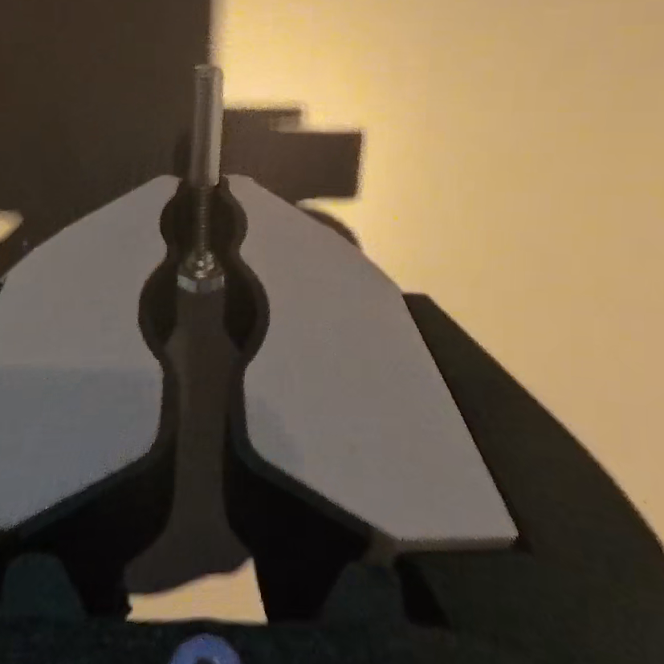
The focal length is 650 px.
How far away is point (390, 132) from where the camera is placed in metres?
0.144

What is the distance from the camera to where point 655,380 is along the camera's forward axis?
19.4 cm

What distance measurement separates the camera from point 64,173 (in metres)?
0.132

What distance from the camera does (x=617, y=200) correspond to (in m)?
0.165

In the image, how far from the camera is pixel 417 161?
14.9 centimetres
